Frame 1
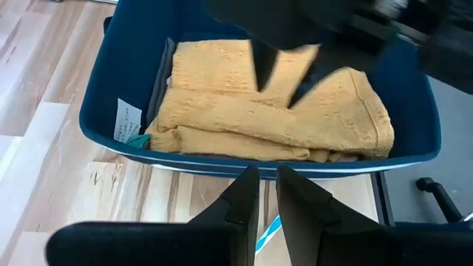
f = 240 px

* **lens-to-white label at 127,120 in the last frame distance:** 24.6 cm
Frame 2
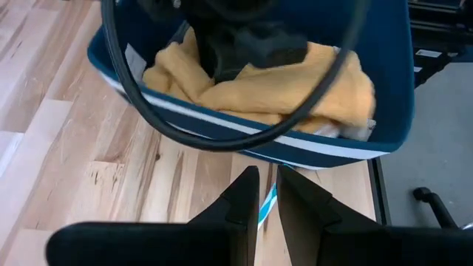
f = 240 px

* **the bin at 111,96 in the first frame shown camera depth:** 22.6 cm
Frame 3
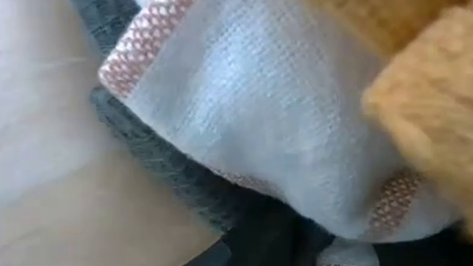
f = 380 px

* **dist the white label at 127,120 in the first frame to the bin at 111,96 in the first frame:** 3.0 cm
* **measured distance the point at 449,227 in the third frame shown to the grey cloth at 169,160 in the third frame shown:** 6.4 cm
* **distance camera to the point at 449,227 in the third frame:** 6.8 cm
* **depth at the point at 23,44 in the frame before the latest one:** 35.5 cm
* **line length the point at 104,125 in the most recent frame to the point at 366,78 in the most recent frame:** 6.9 cm
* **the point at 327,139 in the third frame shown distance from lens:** 6.5 cm
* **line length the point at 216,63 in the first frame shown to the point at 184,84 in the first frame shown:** 5.1 cm
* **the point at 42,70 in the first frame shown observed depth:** 33.9 cm
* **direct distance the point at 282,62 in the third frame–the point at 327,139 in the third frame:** 1.5 cm
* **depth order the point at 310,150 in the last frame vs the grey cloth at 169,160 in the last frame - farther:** The grey cloth at 169,160 in the last frame
